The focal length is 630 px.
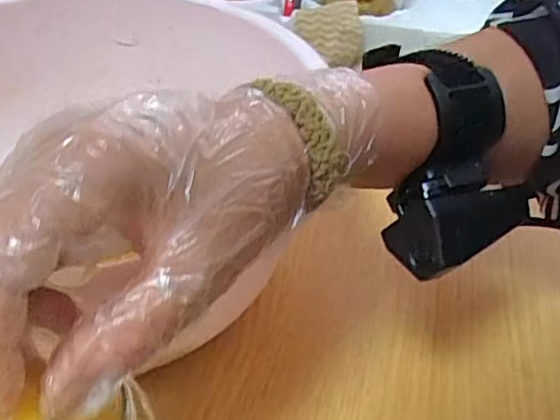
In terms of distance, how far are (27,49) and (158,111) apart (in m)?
0.312

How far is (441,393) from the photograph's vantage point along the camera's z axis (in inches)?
14.29

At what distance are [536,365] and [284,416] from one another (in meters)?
0.155

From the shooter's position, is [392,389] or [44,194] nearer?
[44,194]

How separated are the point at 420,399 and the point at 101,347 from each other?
0.743 ft

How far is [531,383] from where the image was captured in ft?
1.230

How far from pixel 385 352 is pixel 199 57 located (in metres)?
0.253

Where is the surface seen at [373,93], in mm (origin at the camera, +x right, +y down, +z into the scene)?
(37, -46, 248)

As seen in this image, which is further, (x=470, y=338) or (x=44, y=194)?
(x=470, y=338)

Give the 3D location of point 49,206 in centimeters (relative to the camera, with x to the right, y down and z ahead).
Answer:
(-6.2, -0.1, 16.8)

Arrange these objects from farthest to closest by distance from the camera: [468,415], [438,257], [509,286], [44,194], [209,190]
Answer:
[509,286] > [468,415] > [438,257] > [209,190] > [44,194]

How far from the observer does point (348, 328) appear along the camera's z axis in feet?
1.287

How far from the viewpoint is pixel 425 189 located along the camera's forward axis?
278 mm

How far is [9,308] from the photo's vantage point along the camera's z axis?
16.5 cm

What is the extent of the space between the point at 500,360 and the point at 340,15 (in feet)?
0.956

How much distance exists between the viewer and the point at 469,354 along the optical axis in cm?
38.1

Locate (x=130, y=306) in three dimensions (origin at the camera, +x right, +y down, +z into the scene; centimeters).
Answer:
(-4.4, 2.9, 18.7)

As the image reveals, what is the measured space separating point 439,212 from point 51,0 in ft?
1.048

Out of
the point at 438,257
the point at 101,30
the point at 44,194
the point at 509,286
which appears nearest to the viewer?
the point at 44,194

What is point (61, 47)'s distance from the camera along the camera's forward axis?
0.464 metres

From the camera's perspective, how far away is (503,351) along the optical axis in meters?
0.385

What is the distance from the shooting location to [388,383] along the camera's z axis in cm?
36.4
